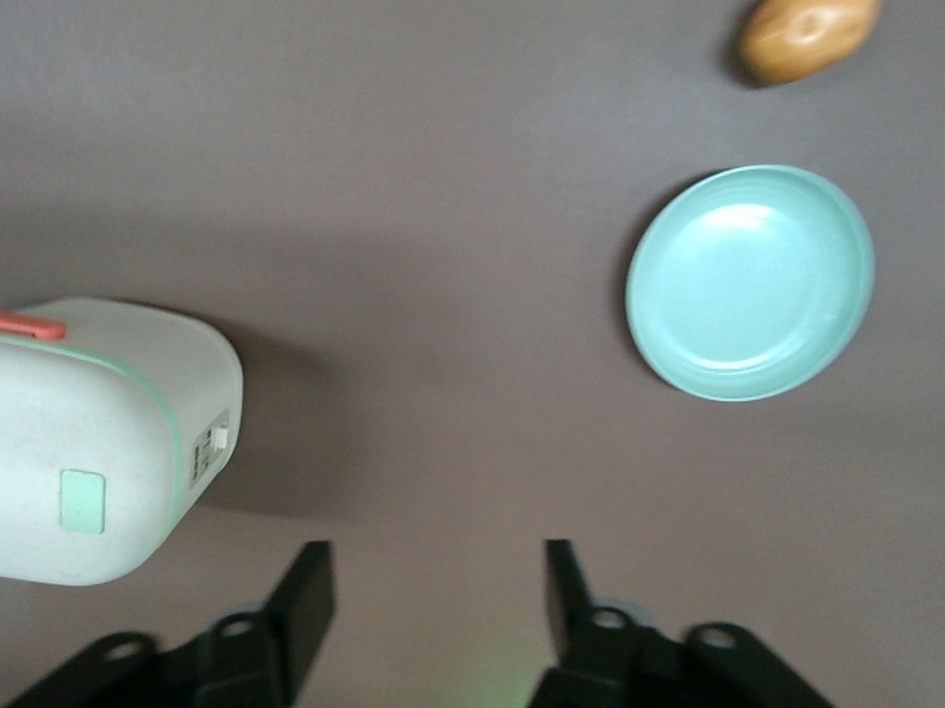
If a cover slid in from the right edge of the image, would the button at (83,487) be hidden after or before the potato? after
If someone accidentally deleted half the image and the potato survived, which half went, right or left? left
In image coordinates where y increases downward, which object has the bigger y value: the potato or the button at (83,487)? the button
